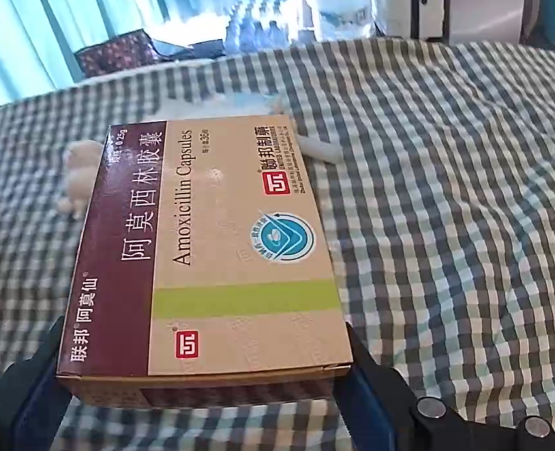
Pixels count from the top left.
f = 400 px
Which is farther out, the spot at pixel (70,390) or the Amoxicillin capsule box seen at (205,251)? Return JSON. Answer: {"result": "Amoxicillin capsule box seen at (205,251)"}
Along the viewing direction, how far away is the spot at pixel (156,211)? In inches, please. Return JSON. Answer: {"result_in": 4.7}
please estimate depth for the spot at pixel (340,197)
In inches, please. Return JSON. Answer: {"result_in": 12.6}
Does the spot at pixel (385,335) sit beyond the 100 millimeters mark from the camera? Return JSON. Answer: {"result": true}
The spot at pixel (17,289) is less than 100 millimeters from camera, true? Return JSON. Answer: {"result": false}
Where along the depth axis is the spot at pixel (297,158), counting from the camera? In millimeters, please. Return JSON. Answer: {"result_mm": 141}
